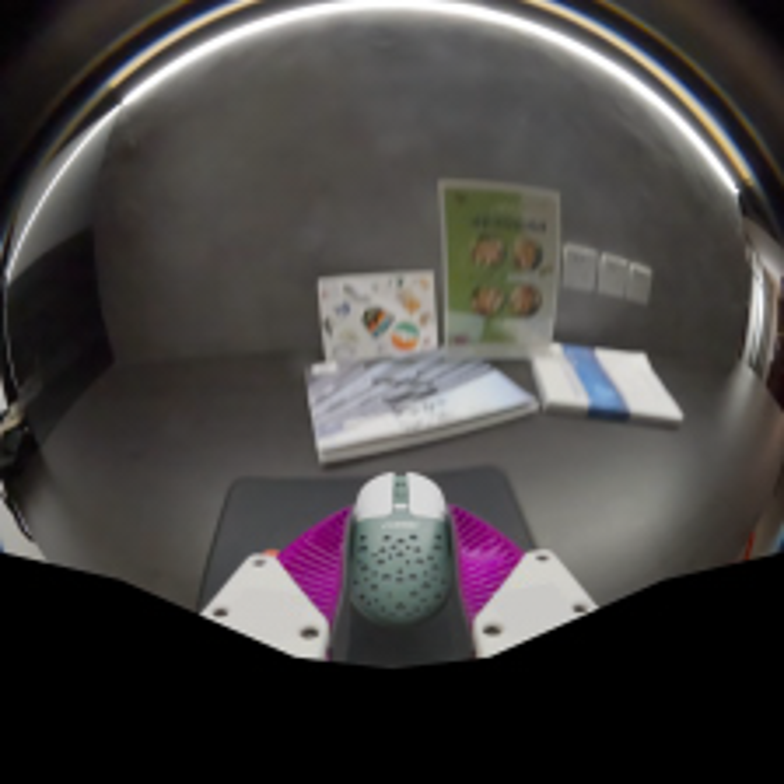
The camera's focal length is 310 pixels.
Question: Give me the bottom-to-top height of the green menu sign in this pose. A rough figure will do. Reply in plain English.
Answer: Its top is 12 inches up.

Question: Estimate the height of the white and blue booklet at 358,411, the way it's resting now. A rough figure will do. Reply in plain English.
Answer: I'd say 1 inch.

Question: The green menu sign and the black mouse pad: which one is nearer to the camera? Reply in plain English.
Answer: The nearer one is the black mouse pad.

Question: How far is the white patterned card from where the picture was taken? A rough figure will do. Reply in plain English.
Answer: Somewhere near 21 inches.

